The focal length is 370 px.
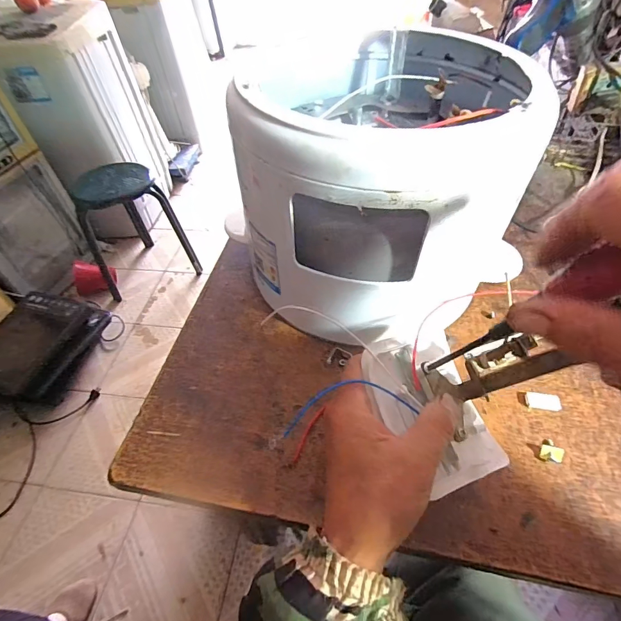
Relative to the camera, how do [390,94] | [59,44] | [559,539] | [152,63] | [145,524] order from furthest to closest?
1. [152,63]
2. [59,44]
3. [145,524]
4. [390,94]
5. [559,539]

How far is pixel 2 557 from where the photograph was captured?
0.880 m

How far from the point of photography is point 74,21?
4.222ft

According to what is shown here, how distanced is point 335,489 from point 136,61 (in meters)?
2.155

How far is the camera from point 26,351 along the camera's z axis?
1.048 metres

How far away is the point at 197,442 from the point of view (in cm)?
31.0

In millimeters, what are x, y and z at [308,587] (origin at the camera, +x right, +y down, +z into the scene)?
(-1, 158, 214)

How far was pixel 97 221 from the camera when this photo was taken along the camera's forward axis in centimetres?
149.9

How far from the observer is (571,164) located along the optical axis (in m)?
0.577

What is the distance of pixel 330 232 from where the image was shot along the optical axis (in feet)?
0.967

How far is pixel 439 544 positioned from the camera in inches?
10.52

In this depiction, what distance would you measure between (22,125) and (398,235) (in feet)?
4.783

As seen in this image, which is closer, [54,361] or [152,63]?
[54,361]

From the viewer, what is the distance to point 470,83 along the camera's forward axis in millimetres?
371

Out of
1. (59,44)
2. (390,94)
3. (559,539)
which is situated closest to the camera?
(559,539)

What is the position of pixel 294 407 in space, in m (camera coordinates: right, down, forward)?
(-0.014, 0.086, 0.332)

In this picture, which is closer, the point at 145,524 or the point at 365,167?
the point at 365,167

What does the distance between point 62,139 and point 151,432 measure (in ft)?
4.714

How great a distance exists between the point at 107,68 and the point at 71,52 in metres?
0.174

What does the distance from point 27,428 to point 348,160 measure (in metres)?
1.189

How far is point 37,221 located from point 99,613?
1.192 m

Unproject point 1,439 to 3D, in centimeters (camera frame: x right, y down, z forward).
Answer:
(-82.8, 34.6, 100.2)

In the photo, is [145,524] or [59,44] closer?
[145,524]
